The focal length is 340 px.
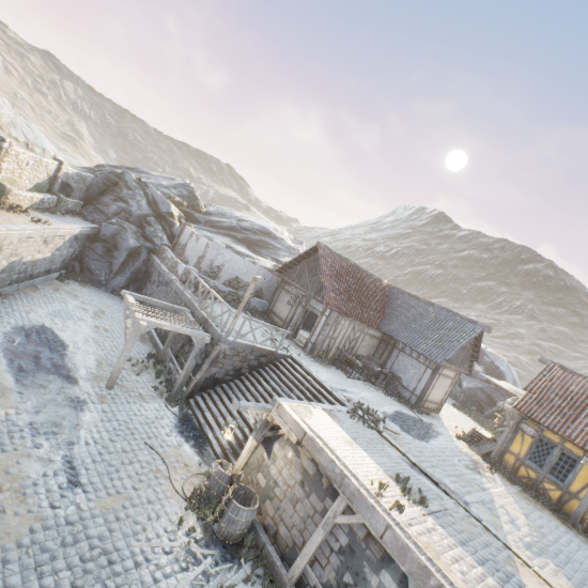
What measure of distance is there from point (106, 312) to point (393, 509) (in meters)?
18.1

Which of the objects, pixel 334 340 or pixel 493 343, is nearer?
pixel 334 340

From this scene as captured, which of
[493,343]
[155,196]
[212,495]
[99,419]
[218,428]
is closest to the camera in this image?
[212,495]

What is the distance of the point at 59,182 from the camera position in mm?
23110

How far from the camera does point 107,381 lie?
13.7m

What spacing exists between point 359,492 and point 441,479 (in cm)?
496

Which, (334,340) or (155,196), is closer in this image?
(334,340)

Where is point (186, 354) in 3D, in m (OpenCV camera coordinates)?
(-5.18, 2.93, 16.61)

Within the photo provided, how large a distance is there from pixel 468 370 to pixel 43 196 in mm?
28503

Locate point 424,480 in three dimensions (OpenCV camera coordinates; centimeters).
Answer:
(424, 605, 1108)

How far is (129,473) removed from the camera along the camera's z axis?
394 inches

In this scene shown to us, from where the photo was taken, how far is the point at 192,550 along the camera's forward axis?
28.4 ft

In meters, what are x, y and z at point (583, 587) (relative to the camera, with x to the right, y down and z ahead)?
(7.96, 8.08, 9.41)

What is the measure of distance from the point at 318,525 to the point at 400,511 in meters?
2.18

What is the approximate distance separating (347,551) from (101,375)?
1102 cm

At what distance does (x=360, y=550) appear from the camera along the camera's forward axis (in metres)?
8.10

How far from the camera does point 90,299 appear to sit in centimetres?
2063

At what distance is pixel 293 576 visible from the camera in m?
8.66

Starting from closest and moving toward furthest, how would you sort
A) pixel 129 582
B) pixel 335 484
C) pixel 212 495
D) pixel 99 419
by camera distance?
pixel 129 582 → pixel 335 484 → pixel 212 495 → pixel 99 419

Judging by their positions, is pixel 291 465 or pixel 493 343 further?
pixel 493 343

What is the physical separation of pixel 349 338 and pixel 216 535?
1296 centimetres

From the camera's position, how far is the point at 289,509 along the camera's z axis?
9687 mm

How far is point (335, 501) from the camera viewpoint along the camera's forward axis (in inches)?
349
